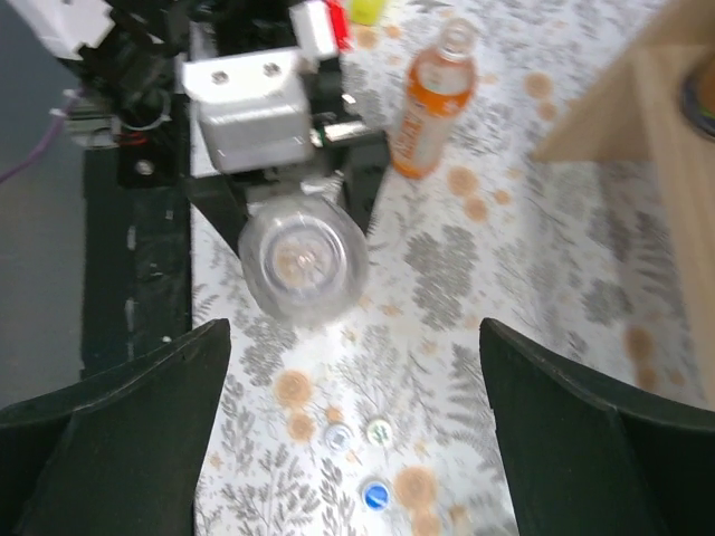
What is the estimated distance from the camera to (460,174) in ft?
1.834

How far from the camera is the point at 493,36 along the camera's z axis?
607 millimetres

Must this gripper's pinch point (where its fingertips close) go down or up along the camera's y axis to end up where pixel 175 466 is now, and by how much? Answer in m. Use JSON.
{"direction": "down", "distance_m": 0.027}

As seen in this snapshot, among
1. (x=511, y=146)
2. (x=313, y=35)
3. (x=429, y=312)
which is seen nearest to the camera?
(x=313, y=35)

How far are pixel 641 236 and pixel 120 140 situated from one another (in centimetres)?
66.8

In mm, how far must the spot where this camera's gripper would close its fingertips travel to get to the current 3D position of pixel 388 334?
368

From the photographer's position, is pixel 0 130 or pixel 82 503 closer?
pixel 82 503

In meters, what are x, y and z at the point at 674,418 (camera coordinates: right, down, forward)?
(0.050, 0.023, 0.068)

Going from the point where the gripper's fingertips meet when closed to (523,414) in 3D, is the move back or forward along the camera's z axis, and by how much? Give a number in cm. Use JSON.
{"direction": "back", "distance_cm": 4.0}

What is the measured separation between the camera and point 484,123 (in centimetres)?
57.6

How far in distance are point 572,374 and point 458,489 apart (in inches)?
17.51

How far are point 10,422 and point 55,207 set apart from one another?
0.570 meters

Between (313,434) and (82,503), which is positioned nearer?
(82,503)

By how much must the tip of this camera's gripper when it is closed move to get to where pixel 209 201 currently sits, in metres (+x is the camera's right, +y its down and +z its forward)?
(-0.074, -0.055, 0.073)

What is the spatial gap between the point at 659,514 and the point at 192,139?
1.923ft

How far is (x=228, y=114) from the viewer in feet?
0.528

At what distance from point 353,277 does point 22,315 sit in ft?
1.655

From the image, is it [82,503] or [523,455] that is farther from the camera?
[523,455]

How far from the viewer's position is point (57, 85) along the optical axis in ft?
1.842

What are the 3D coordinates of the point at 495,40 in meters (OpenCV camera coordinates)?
(0.191, -0.323, 0.605)

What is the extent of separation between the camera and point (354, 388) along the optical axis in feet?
1.629

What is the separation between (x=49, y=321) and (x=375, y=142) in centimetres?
47.1

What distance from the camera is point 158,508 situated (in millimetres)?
96

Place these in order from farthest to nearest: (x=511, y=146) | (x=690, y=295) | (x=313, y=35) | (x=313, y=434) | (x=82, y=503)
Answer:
(x=511, y=146), (x=313, y=434), (x=690, y=295), (x=313, y=35), (x=82, y=503)

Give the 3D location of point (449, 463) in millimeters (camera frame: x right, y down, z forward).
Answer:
(102, 212, 484)

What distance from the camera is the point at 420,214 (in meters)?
0.544

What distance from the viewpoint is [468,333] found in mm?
516
